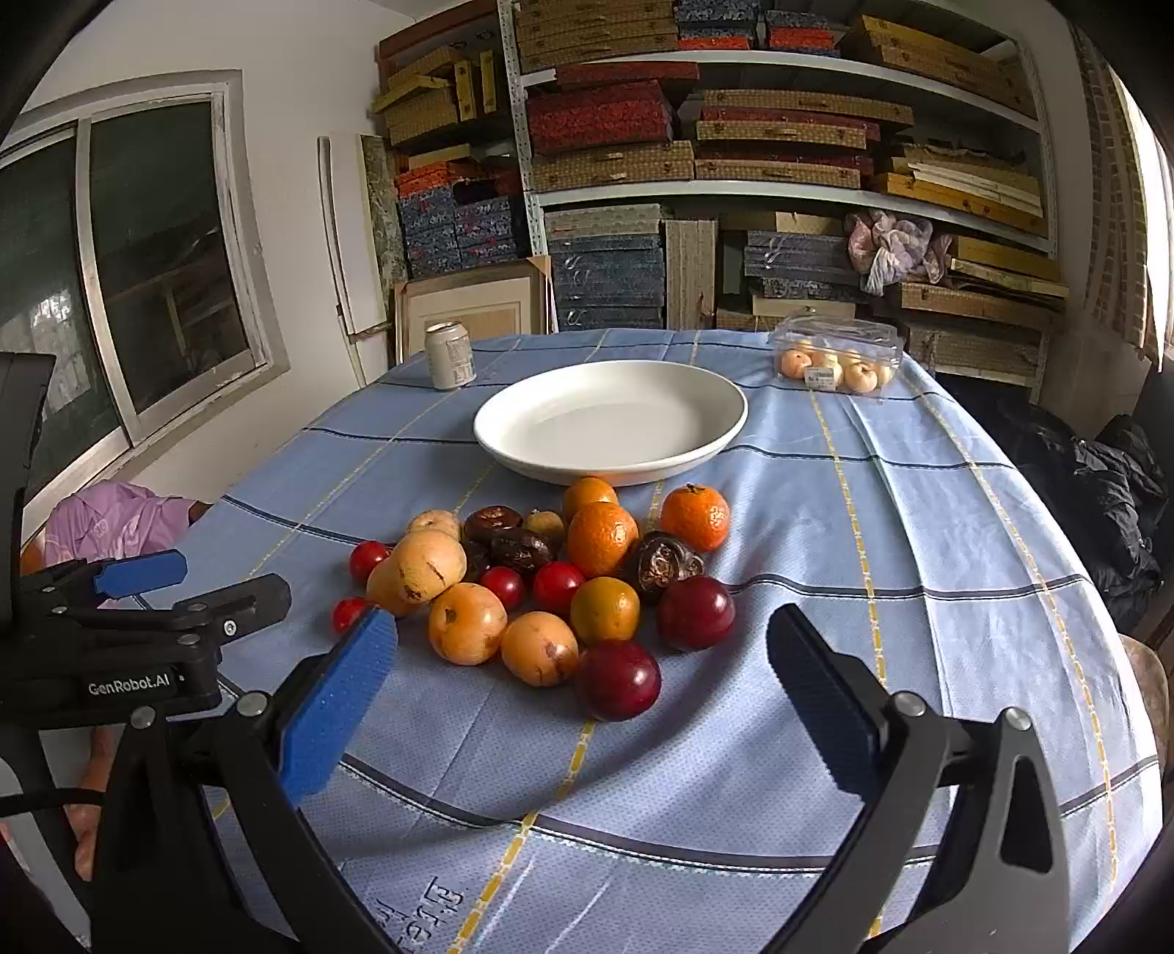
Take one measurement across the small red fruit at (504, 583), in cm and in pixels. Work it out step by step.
Real span ≈ 2.6 cm
Edge pixels: (489, 568), (521, 600)
Span in the image = √((521 - 489)² + (600 - 568)²) = 45 px
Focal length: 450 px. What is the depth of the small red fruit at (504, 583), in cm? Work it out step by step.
Depth = focal length × real span / span in the image = 450 × 2.6 / 45 = 26.0 cm
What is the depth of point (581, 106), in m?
0.998
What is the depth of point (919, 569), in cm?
23.5
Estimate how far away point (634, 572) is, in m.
0.248
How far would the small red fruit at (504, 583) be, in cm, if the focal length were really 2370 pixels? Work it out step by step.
Depth = focal length × real span / span in the image = 2370 × 2.6 / 45 = 136.9 cm
